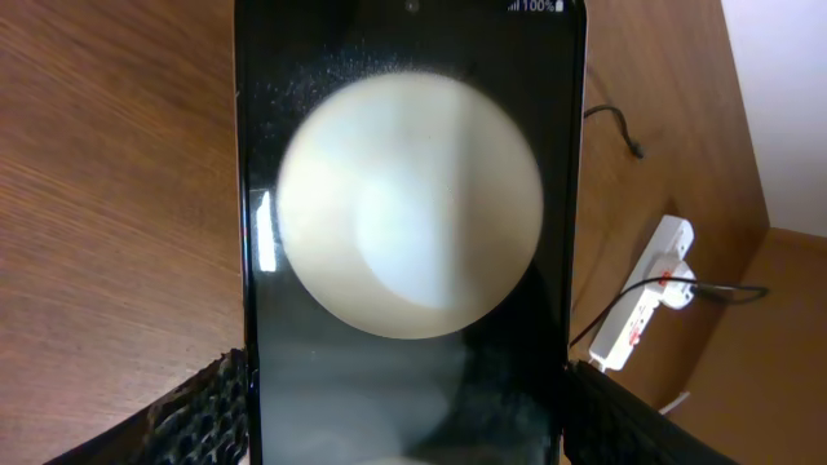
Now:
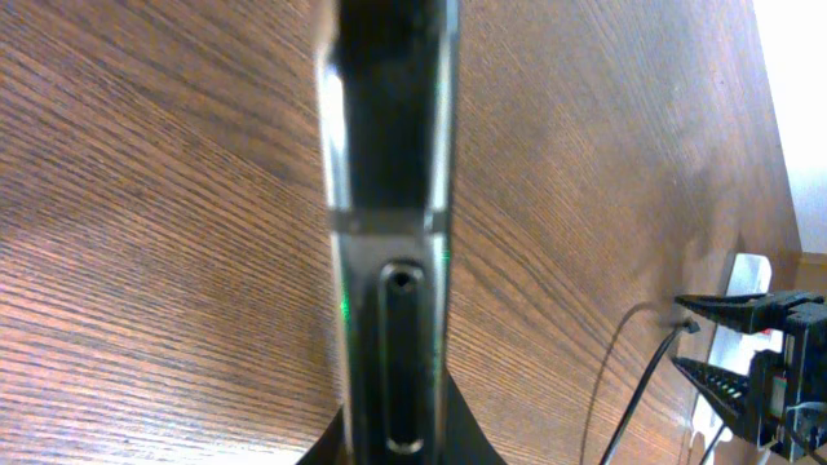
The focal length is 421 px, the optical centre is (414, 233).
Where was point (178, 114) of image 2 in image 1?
[105, 58]
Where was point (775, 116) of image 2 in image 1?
[738, 90]
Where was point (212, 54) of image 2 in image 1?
[128, 19]
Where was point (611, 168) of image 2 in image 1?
hidden
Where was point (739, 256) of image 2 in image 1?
[665, 217]
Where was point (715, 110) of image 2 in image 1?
[645, 79]
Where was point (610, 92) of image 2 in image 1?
hidden
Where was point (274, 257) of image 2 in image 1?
[175, 157]
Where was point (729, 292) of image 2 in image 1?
[647, 248]
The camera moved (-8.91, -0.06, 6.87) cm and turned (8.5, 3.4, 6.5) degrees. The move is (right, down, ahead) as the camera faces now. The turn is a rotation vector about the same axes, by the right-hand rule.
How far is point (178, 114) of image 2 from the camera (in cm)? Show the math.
In image 1: (105, 58)
Lens distortion: small
With the camera's turn undone = (105, 58) rotated by (-8.5, -3.4, -6.5) degrees = (65, 158)
Disparity in x = 65 - 178 = -113 px
Pixels from centre = 65 - 414 = -349 px
Depth = (focal length · move right - pixels from centre · move ahead) / disparity = (421 · (-8.91) - (-349) · 6.87) / (-113) = (-3751.11 - (-2397.63)) / (-113) = -1353.48 / (-113) = 12.0 cm
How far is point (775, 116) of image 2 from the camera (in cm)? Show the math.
In image 1: (738, 90)
Lens distortion: small
With the camera's turn undone = (738, 90) rotated by (-8.5, -3.4, -6.5) degrees = (674, 130)
Disparity in x = 674 - 775 = -101 px
Pixels from centre = 674 - 414 = 260 px
Depth = (focal length · move right - pixels from centre · move ahead) / disparity = (421 · (-8.91) - 260 · 6.87) / (-101) = (-3751.11 - 1786.2) / (-101) = -5537.31 / (-101) = 54.8 cm
